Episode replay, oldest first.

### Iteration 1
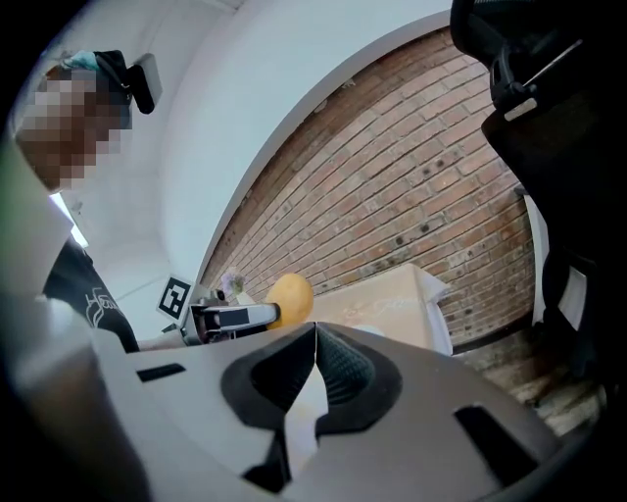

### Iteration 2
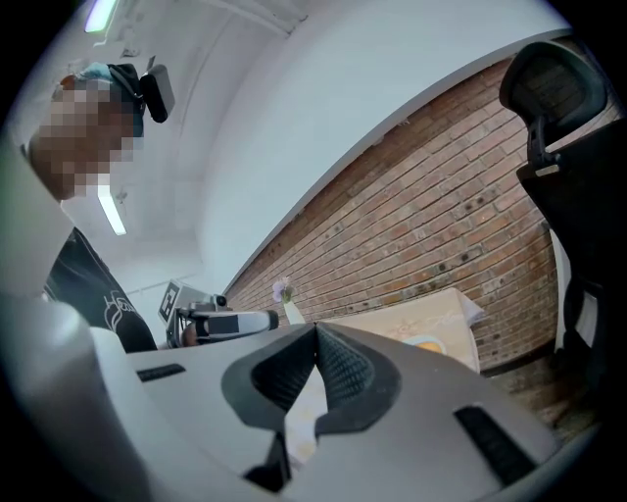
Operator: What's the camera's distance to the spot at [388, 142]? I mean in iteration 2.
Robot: 57.4 cm
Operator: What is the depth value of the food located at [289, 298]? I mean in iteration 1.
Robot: 19.4 cm
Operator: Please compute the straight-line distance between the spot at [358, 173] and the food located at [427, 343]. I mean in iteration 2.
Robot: 76.8 cm
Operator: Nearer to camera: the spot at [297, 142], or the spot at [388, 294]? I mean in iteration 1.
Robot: The spot at [388, 294]
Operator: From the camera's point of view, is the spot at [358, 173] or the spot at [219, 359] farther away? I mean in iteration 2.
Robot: The spot at [358, 173]
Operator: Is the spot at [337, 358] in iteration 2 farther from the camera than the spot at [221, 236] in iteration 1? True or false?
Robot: False
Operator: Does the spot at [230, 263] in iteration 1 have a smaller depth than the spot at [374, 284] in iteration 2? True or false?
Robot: False
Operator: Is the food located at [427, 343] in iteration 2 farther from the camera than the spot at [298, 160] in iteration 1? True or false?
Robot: False
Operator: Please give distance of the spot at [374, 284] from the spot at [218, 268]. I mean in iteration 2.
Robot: 225.4 cm
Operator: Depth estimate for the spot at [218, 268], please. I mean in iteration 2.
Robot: 207.6 cm
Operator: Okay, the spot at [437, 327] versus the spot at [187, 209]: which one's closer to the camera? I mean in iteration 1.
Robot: The spot at [437, 327]
